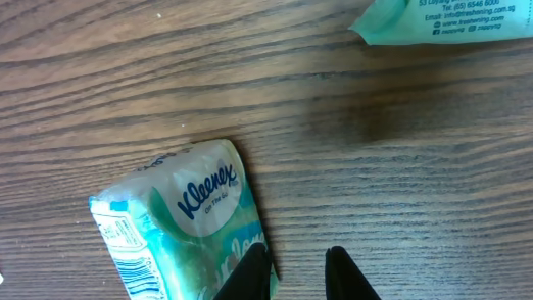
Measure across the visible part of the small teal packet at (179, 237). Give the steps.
True size ≈ 5.2 cm
Endpoints: (116, 266), (254, 204)
Size in the image = sqrt((254 - 116)^2 + (266 - 204)^2) = 151 px
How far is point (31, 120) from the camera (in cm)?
15.5
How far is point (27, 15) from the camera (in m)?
0.14
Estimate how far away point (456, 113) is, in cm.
11.5
